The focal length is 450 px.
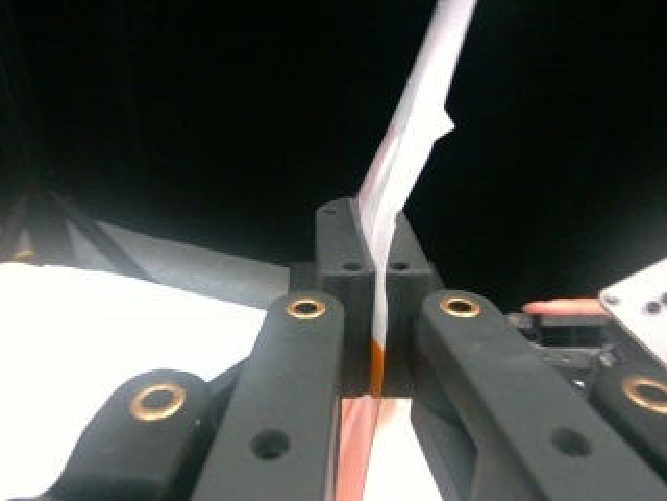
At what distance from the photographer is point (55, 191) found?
1297 mm

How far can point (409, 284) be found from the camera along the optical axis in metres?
0.086

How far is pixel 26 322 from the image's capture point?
1.195 feet

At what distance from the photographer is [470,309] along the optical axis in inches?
3.11

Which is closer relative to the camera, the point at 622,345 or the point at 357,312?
the point at 357,312

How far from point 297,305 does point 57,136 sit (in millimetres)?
1485

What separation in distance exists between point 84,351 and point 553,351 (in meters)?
0.328

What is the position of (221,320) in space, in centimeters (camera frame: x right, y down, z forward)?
(-9.7, 6.1, 39.1)

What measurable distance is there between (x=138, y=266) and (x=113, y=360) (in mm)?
1246

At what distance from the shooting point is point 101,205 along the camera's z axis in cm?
147.1

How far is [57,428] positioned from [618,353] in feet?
1.085

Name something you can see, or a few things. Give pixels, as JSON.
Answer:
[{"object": "pouch", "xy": [411, 134]}]

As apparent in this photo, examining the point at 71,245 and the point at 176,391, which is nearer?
the point at 176,391

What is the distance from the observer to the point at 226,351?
0.358 m

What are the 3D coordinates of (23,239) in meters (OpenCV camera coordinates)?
(-0.976, -0.036, 1.394)

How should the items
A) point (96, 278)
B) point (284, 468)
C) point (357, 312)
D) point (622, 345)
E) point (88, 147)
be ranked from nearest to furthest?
point (284, 468), point (357, 312), point (622, 345), point (96, 278), point (88, 147)

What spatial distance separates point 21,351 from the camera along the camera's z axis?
33.6 cm

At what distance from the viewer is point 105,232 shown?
142.8 cm
